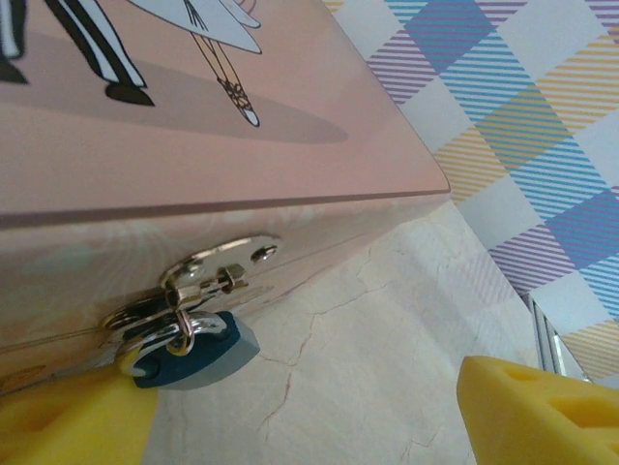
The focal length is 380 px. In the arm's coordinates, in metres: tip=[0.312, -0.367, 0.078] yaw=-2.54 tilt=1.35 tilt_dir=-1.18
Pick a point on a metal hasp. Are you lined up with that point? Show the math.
Metal hasp: at (166, 338)
Spot straight below the gripper: (186, 437)
Gap right in the image ≈ -0.038 m
Gap up in the image ≈ -0.006 m (as if seen from straight overhead; perspective puts the point's pixel above the landing spot)
Image right, in the arm's axes = (cos(yaw), sin(yaw)) = (cos(-2.54), sin(-2.54)) = (-0.824, -0.566)
Image up, in the arm's axes = (-sin(yaw), cos(yaw)) = (0.566, -0.824)
Move = gap right * image right + gap up * image up = -0.038 * (-0.824, -0.566) + (-0.006) * (0.566, -0.824) = (0.028, 0.026) m
New position = tip + move = (0.312, -0.367) + (0.028, 0.026) = (0.340, -0.341) m
Distance to move = sqrt(0.028^2 + 0.026^2) = 0.038 m
Lined up (within 0.02 m)? 0.038 >= 0.02, so no
